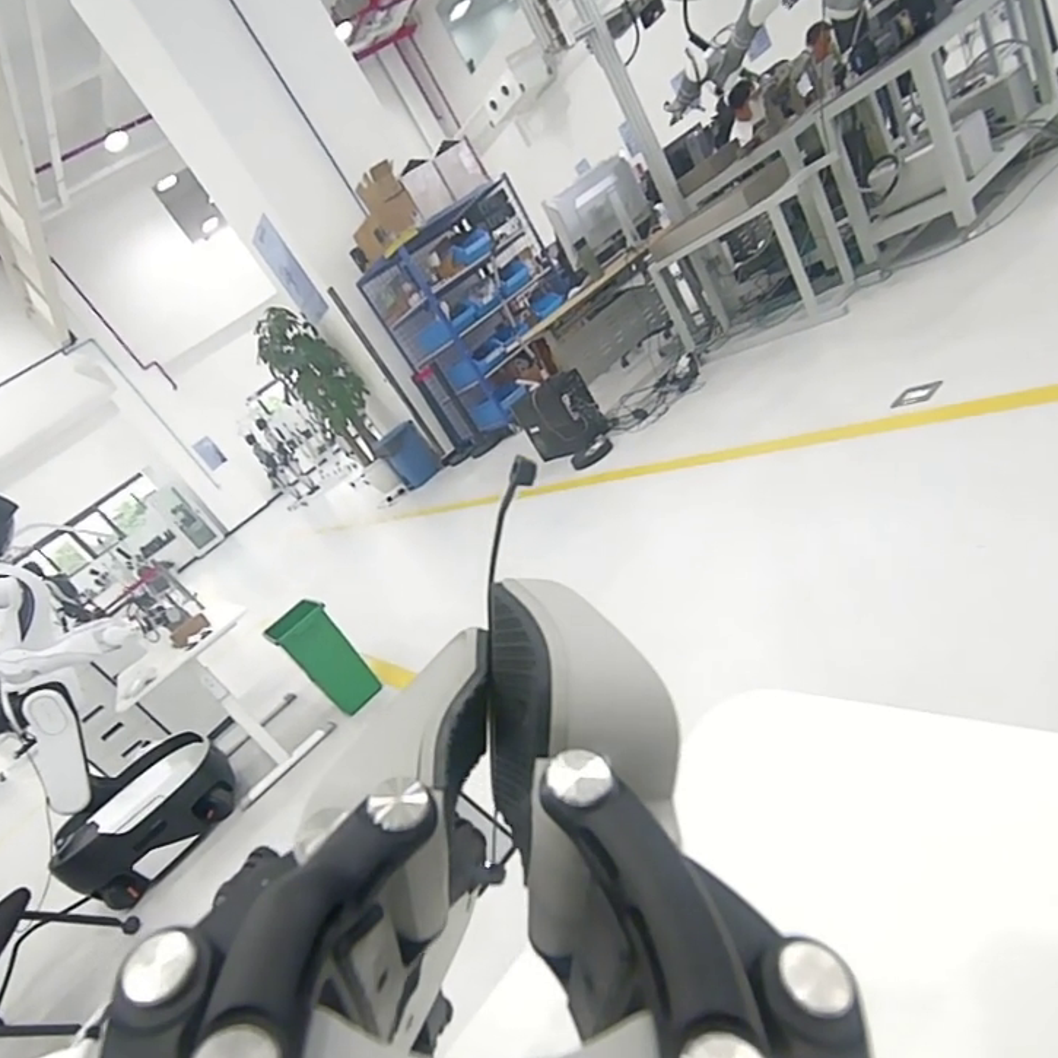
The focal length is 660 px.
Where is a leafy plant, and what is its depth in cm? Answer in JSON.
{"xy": [291, 349], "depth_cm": 529.6}
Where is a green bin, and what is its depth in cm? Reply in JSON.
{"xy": [304, 632], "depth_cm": 258.5}
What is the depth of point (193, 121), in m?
4.479
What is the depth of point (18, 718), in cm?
246.8
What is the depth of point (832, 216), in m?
3.248
